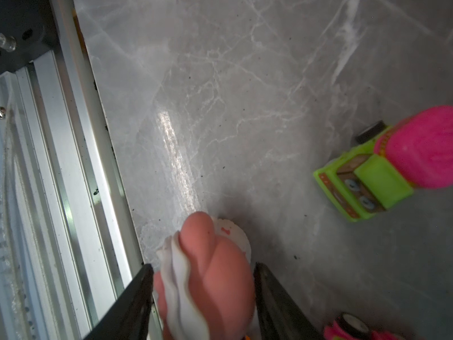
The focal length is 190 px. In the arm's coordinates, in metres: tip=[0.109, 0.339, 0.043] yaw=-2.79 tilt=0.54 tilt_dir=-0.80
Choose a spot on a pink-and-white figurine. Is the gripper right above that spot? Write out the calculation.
Pink-and-white figurine: pixel (218, 280)
Spot straight below the gripper: (201, 273)
Gap right in the picture: about 0.011 m
Gap up in the picture: about 0.007 m (measured parallel to the ground, though from here the point appears below the landing spot)
Picture right, in the arm's axes = (cos(yaw), sin(yaw)) = (cos(-2.79), sin(-2.79)) = (-0.939, -0.344)
Picture up, in the arm's axes = (-sin(yaw), cos(yaw)) = (0.344, -0.939)
Move = gap right * picture right + gap up * picture up = 0.011 * (-0.939, -0.344) + 0.007 * (0.344, -0.939) = (-0.008, -0.010) m
Goal = tip + move = (0.109, 0.339) + (-0.008, -0.010) = (0.101, 0.329) m
Length of the move = sqrt((-0.008)^2 + (-0.010)^2) = 0.013 m
Lined up (within 0.02 m)? 0.013 < 0.02, so yes
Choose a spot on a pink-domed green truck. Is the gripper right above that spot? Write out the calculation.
Pink-domed green truck: pixel (397, 165)
Spot straight below the gripper: (201, 273)
Gap right in the picture: about 0.080 m
Gap up in the picture: about 0.049 m
Picture right, in the arm's axes = (cos(yaw), sin(yaw)) = (cos(-2.79), sin(-2.79)) = (-0.939, -0.344)
Picture up, in the arm's axes = (-sin(yaw), cos(yaw)) = (0.344, -0.939)
Move = gap right * picture right + gap up * picture up = 0.080 * (-0.939, -0.344) + 0.049 * (0.344, -0.939) = (-0.058, -0.074) m
Goal = tip + move = (0.109, 0.339) + (-0.058, -0.074) = (0.051, 0.265) m
Length of the move = sqrt((-0.058)^2 + (-0.074)^2) = 0.094 m
Lined up (within 0.02 m)? 0.094 >= 0.02, so no
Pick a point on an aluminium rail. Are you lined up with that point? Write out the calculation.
Aluminium rail: pixel (56, 176)
Spot straight below the gripper: (201, 273)
Gap right in the picture: about -0.129 m
Gap up in the picture: about 0.043 m
Picture right, in the arm's axes = (cos(yaw), sin(yaw)) = (cos(-2.79), sin(-2.79)) = (-0.939, -0.344)
Picture up, in the arm's axes = (-sin(yaw), cos(yaw)) = (0.344, -0.939)
Move = gap right * picture right + gap up * picture up = -0.129 * (-0.939, -0.344) + 0.043 * (0.344, -0.939) = (0.136, 0.004) m
Goal = tip + move = (0.109, 0.339) + (0.136, 0.004) = (0.245, 0.343) m
Length of the move = sqrt(0.136^2 + 0.004^2) = 0.136 m
Lined up (within 0.02 m)? 0.136 >= 0.02, so no
